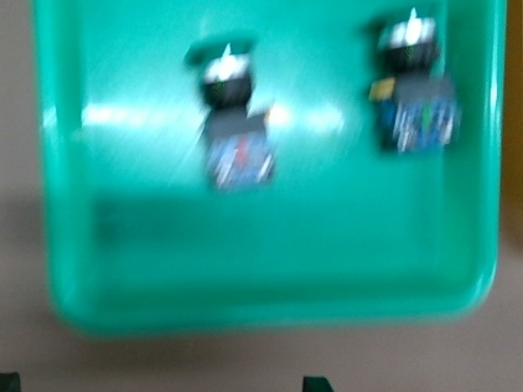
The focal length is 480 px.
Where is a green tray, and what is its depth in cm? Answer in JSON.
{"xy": [123, 276], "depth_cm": 28.6}
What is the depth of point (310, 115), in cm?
28.3
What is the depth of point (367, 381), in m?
0.299
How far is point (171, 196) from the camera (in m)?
0.283
